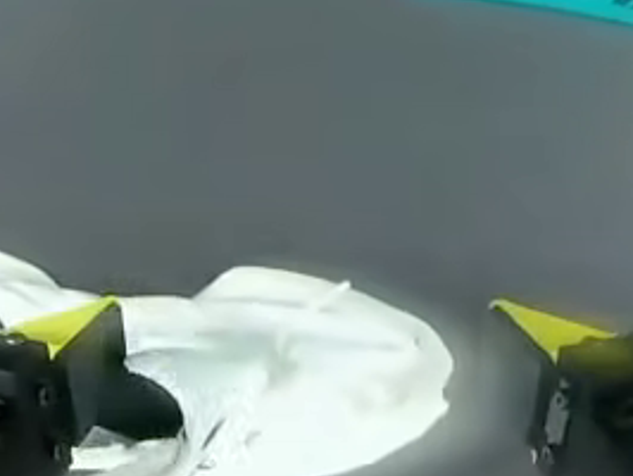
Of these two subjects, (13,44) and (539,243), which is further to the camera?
(539,243)

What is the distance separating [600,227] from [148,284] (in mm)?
287

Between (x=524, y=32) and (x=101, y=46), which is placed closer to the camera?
(x=101, y=46)

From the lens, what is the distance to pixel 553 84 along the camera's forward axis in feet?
0.99

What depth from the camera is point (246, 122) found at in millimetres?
267

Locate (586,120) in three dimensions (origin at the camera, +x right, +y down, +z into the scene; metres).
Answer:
(0.188, -0.073, 0.307)

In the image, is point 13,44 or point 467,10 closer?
point 13,44

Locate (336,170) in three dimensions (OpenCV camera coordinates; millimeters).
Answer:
(11, -37, 275)

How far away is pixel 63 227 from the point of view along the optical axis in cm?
24.9

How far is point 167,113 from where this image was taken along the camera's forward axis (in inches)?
10.23

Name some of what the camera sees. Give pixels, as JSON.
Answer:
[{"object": "shoe", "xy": [260, 386]}]

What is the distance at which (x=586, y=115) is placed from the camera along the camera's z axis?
307mm

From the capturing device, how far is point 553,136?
0.988 feet

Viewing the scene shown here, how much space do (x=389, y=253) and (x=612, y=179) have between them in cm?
17.6

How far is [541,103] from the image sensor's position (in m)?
0.30

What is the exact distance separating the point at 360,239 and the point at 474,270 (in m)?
0.07

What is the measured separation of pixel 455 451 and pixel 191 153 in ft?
0.78

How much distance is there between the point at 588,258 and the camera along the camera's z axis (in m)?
0.30
